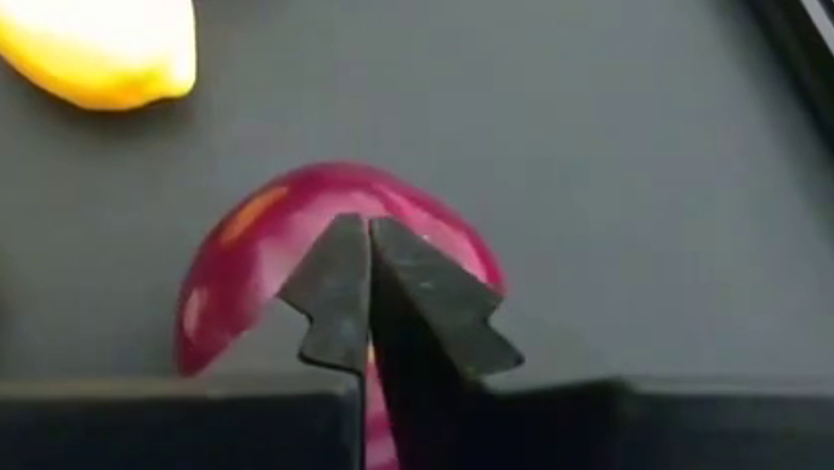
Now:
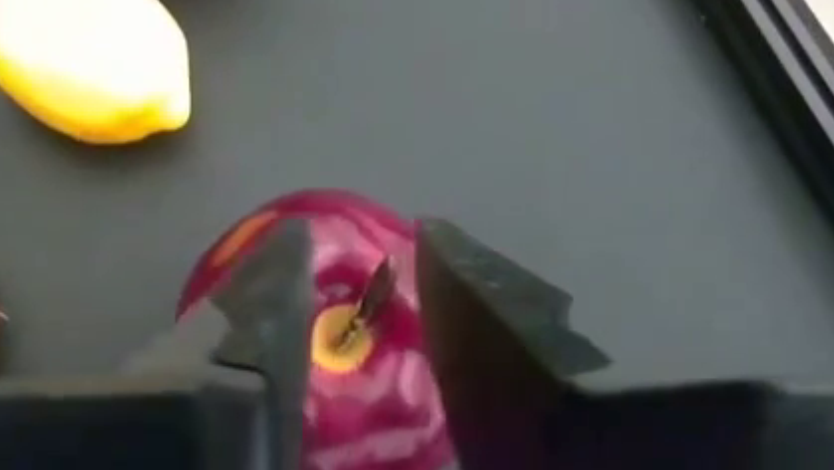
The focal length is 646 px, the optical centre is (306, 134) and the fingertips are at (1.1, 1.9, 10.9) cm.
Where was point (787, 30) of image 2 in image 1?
[832, 7]
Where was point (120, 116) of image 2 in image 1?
[121, 80]
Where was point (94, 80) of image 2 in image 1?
[93, 41]
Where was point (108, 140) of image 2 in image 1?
[108, 106]
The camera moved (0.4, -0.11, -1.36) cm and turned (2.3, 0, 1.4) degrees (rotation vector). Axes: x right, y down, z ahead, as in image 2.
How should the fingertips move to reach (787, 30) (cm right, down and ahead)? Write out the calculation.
Same point in image 1: (832, 7)
Lens distortion: small
Without the rotation = (832, 7) rotated by (-2.3, 0, -1.4) degrees = (825, 21)
Disparity in x = 825 − 787 = 38 px
Pixels from centre = 825 − 306 = 519 px
Depth = (focal length × move right − pixels from centre × move ahead) ÷ disparity = (646 × 0.4 − 519 × (-1.36)) ÷ 38 = (258.4 − (-705.84)) ÷ 38 = 964.24 ÷ 38 = 25.4 cm
Right of the camera ≈ 19.1 cm
Down from the camera ≈ -4.1 cm
Offset = (right, down, depth) − fingertips = (19.1, -4.1, 25.4) − (1.1, 1.9, 10.9) = (18.0, -6.0, 14.5) cm
Is that point where the fingertips would close? no
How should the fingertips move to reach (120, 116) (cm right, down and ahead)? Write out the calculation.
Same point in image 1: (121, 80)
Lens distortion: small
Without the rotation = (121, 80) rotated by (-2.3, 0, -1.4) degrees = (120, 111)
Disparity in y = 111 − 116 = -5 px, too small to triangulate
Depth ≈ 18.1 cm
Right of the camera = (x − centre x) × depth ÷ focal length = (120 − 306) × 18.1 ÷ 646 = -5.2 cm
Down from the camera = (y − centre y) × depth ÷ focal length = (116 − 134) × 18.1 ÷ 646 = -0.5 cm
Offset = (right, down, depth) − fingertips = (-5.2, -0.5, 18.1) − (1.1, 1.9, 10.9) = (-6.3, -2.4, 7.2) cm
Is that point where the fingertips would close? no
